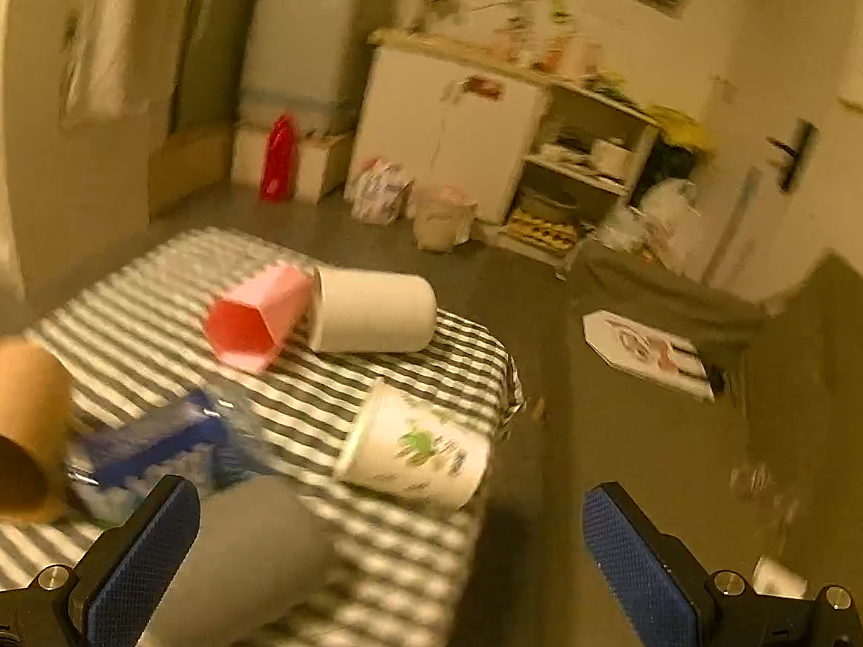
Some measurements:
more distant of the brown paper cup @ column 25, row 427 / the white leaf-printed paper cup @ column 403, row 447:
the white leaf-printed paper cup
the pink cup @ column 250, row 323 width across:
6 cm
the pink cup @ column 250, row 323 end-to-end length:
10 cm
